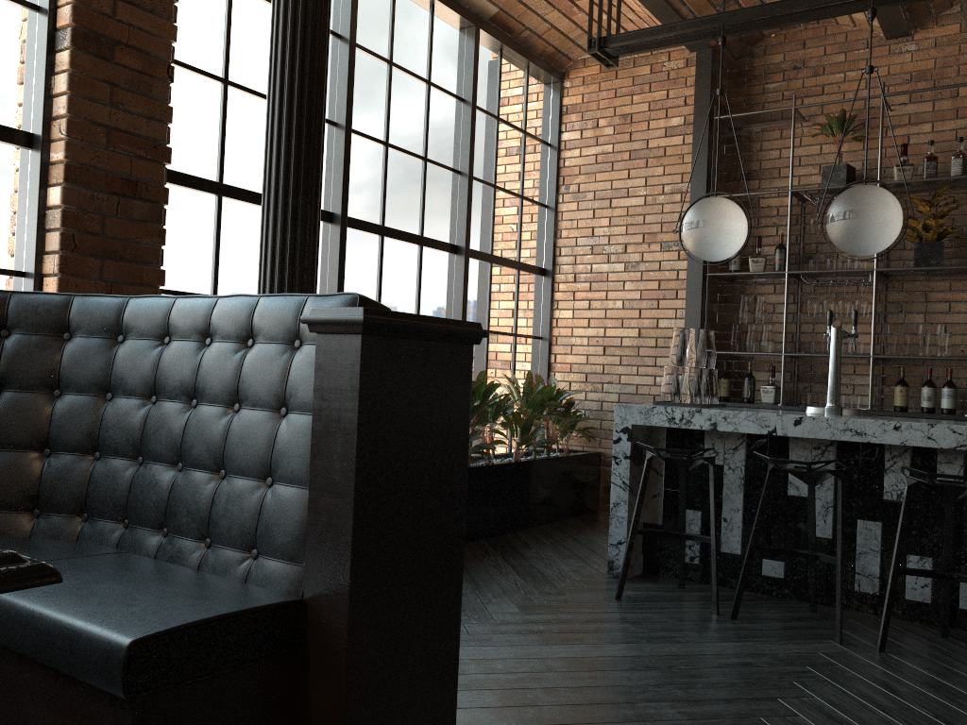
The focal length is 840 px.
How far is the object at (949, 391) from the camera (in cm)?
539.0
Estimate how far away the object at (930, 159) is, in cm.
549.4
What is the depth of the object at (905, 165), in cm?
558.3
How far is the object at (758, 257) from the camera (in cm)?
608.1
